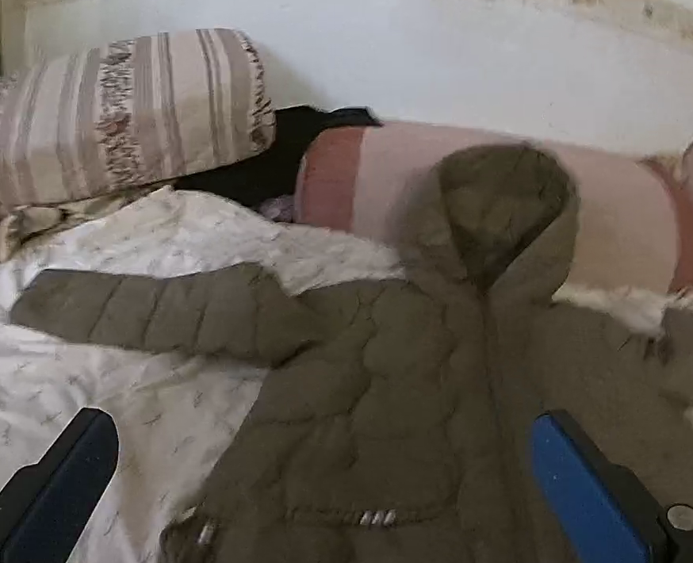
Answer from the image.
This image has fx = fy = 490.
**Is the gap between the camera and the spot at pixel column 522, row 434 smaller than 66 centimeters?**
yep

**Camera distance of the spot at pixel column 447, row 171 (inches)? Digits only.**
28.2

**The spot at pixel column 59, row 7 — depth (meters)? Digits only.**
1.002

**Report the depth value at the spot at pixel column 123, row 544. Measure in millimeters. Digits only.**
317

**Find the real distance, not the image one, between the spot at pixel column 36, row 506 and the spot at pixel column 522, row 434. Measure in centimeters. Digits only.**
46.7

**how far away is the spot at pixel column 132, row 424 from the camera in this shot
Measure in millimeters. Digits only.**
448

